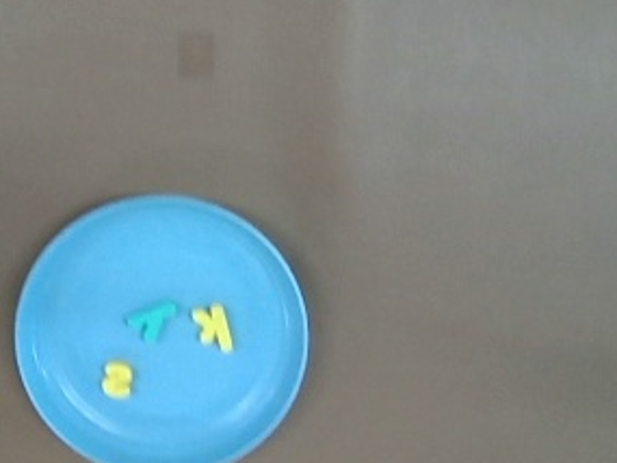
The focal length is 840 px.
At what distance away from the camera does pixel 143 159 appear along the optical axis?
0.558 meters

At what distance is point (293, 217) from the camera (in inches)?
22.85

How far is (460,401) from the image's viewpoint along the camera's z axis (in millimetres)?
624

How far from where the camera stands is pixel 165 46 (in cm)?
54.6

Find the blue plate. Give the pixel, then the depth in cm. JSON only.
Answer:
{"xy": [217, 252], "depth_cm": 57.0}

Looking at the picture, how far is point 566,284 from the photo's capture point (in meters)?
0.619

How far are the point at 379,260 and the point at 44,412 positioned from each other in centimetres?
25.5

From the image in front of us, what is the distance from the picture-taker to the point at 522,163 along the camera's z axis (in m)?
0.597

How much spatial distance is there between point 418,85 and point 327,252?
128mm

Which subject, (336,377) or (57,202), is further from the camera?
(336,377)

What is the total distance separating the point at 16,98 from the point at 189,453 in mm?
273

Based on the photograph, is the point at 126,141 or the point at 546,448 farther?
the point at 546,448

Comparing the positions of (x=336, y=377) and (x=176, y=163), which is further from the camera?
(x=336, y=377)

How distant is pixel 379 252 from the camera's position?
594mm

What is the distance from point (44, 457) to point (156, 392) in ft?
0.319

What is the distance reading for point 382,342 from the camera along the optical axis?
60.7 centimetres

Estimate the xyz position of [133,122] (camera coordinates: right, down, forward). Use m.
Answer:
(-0.118, -0.073, 0.552)

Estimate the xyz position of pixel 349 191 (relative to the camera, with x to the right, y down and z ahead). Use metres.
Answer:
(0.027, -0.027, 0.583)
